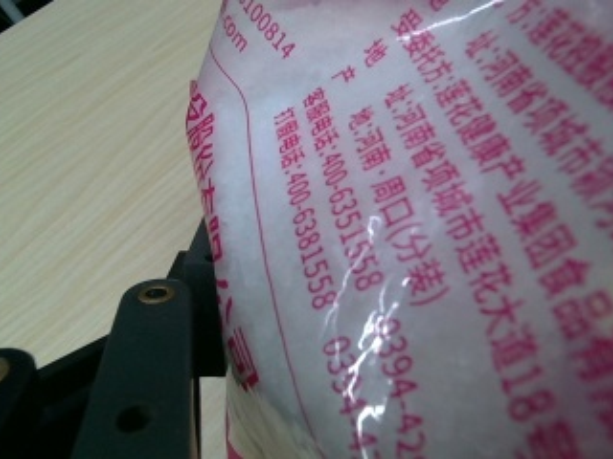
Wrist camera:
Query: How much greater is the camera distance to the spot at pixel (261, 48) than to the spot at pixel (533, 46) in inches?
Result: Around 1.2 in.
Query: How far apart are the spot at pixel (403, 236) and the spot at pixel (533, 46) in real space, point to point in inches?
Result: Around 1.4 in.
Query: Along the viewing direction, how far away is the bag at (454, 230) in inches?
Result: Around 2.5 in.
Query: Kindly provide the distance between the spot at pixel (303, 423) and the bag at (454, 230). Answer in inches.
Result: Around 1.5 in.
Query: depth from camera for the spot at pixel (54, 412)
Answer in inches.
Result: Around 2.5 in.
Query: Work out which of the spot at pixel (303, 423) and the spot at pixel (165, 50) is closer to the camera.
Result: The spot at pixel (303, 423).
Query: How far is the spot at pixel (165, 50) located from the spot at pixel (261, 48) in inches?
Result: Around 8.7 in.
